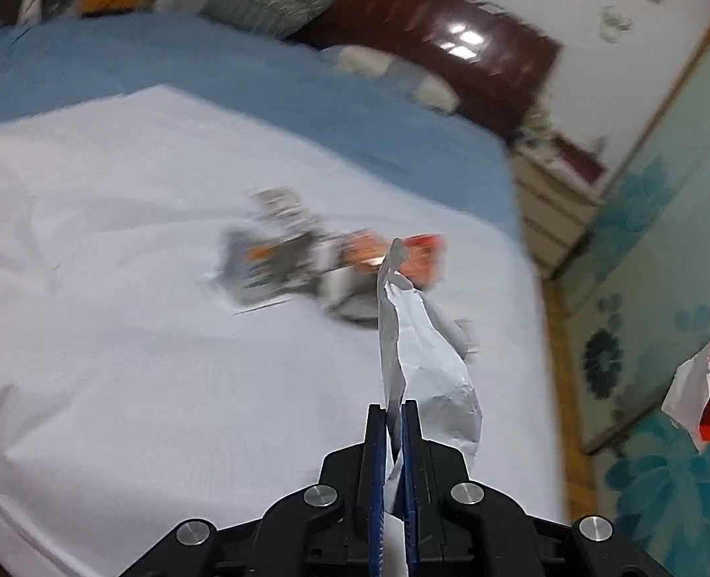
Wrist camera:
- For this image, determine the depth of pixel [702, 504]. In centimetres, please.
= 56.2
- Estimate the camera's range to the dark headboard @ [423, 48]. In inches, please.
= 62.6
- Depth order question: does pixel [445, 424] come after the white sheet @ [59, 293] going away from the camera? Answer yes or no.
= No.
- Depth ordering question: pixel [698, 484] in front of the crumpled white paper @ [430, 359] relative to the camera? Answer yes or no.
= No.
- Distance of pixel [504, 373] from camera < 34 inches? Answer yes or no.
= Yes.
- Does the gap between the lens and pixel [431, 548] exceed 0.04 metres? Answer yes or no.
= Yes.
